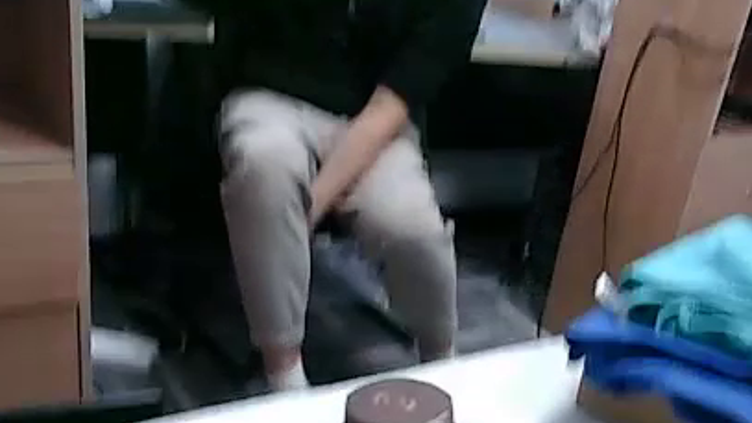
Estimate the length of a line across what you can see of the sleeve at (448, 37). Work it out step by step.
Actual span ≈ 10.3 cm
Edge pixels: (422, 17), (470, 55)
Span in pixels = sqrt((470 - 422)^2 + (55 - 17)^2) = 61 px
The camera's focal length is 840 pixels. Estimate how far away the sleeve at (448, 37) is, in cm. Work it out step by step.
Depth = focal length * actual span / span in pixels = 840 * 10.3 / 61 = 141.8 cm
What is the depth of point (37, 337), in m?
1.040
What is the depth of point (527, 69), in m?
2.058
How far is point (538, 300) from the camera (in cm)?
207.7
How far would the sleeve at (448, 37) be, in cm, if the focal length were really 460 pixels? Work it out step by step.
Depth = focal length * actual span / span in pixels = 460 * 10.3 / 61 = 77.7 cm
